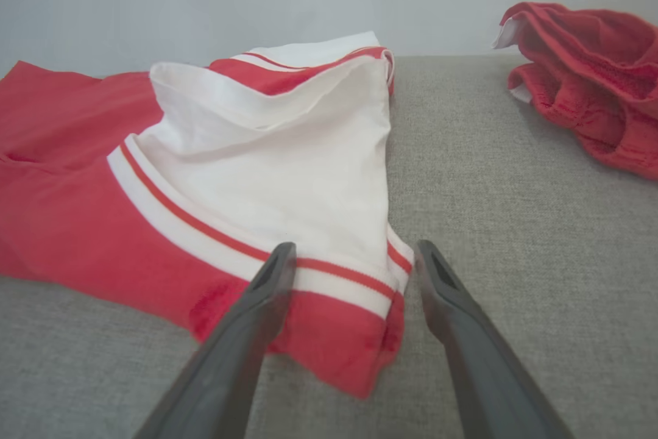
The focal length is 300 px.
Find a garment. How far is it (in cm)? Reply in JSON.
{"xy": [653, 102], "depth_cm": 11.8}
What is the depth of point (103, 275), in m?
0.117
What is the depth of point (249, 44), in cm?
45.8
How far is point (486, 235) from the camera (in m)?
0.130
